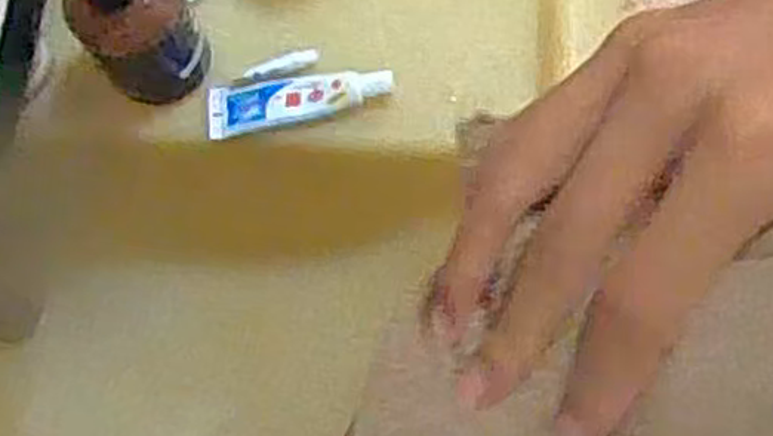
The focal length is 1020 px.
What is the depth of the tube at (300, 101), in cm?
60.3
